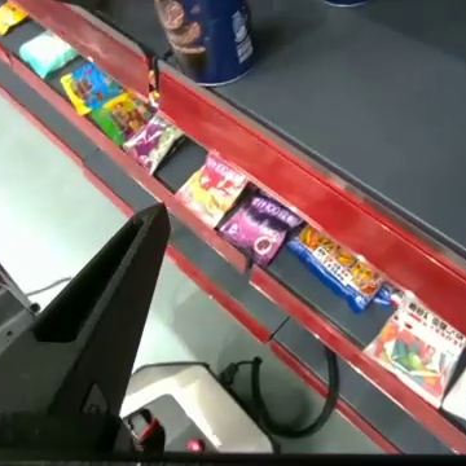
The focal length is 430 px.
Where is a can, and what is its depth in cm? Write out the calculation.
Location: (205, 25)
Edges: (170, 42), (251, 42)
Span in pixels = 251 - 170 = 81 px
Real span ≈ 5.8 cm
Depth = focal length × real span / span in pixels = 430 × 5.8 / 81 = 30.8 cm
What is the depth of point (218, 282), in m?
1.130
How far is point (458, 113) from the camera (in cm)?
29.7
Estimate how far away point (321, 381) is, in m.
1.001
